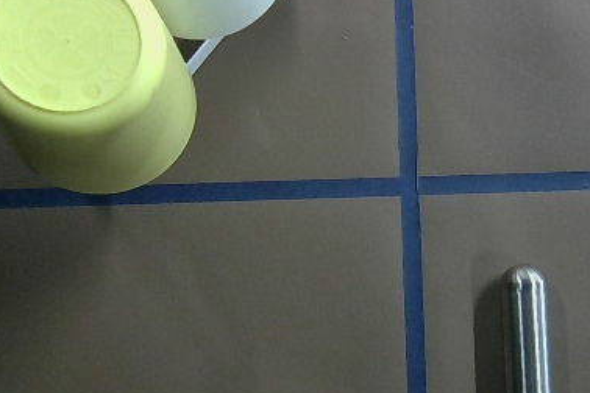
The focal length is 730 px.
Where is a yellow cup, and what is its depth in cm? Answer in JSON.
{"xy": [77, 66], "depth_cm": 21.9}
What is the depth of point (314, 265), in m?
0.37
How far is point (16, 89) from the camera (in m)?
0.21
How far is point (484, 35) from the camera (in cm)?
38.3
